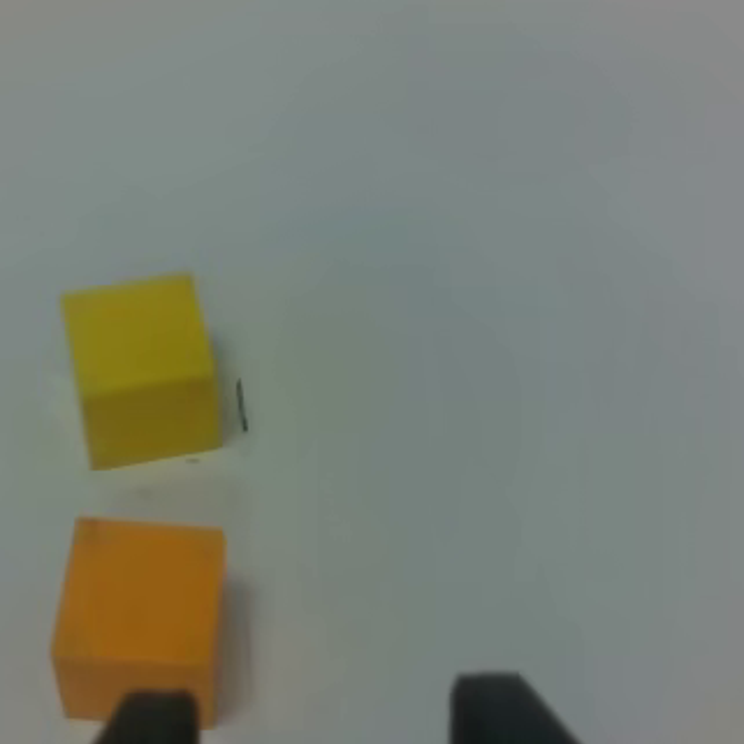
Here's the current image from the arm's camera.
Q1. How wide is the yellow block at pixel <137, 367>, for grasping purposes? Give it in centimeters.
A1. 4 cm.

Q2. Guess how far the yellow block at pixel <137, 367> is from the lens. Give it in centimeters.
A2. 41 cm.

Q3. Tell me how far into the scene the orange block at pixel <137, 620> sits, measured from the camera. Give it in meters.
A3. 0.36 m.

